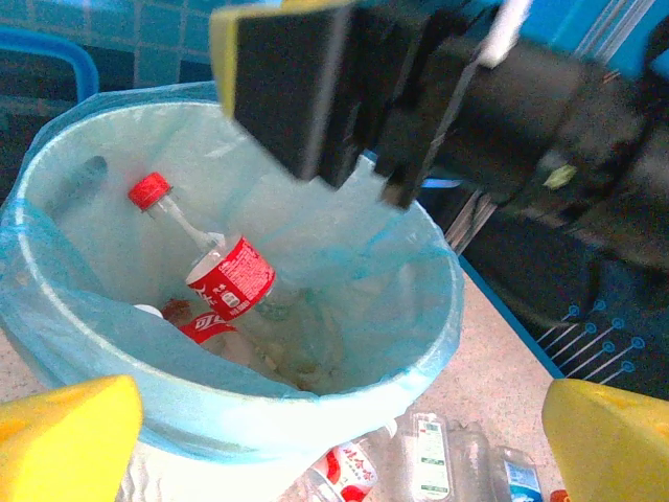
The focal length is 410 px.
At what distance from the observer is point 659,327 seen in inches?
23.16

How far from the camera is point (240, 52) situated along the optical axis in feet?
0.432

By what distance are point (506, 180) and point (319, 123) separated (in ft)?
0.225

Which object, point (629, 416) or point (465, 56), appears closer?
point (629, 416)

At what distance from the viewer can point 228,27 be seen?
12.9cm

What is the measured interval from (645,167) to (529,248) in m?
0.673

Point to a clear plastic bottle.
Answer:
[233, 278]

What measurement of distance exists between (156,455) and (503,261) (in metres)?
0.720

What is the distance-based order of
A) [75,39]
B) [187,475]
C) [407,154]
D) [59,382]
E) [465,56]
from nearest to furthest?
[465,56] < [407,154] < [59,382] < [187,475] < [75,39]

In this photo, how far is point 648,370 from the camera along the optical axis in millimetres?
603

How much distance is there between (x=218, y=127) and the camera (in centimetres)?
33.3

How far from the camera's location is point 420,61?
0.420 ft

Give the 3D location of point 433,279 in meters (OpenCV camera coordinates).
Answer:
(0.068, 0.020, 0.280)

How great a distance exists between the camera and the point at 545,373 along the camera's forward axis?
26.85 inches

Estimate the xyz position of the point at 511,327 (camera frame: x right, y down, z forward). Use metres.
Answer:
(0.327, 0.143, 0.747)

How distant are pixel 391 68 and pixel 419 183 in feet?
0.124

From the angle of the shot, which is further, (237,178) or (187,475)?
(237,178)

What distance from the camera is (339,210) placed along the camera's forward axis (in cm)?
36.0
